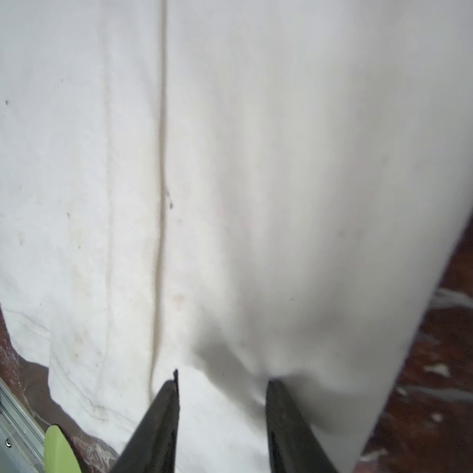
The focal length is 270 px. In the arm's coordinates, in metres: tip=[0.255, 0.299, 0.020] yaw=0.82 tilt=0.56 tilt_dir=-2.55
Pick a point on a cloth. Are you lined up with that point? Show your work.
Cloth: pixel (233, 162)
Going straight down, the gripper lands at: (226, 378)
Gap right in the picture ≈ 0.003 m
Gap up in the picture ≈ 0.073 m
Picture right, in the arm's axes = (cos(yaw), sin(yaw)) = (cos(0.82), sin(0.82)) = (0.682, 0.731)
Picture up, in the arm's axes = (-sin(yaw), cos(yaw)) = (-0.731, 0.682)
Move = gap right · picture right + gap up · picture up = 0.003 · (0.682, 0.731) + 0.073 · (-0.731, 0.682) = (-0.051, 0.052) m
Goal = tip + move = (0.255, 0.299) + (-0.051, 0.052) = (0.204, 0.351) m
Distance to move = √((-0.051)² + 0.052²) = 0.073 m
Lined up (within 0.02 m)? 0.073 ≥ 0.02, so no
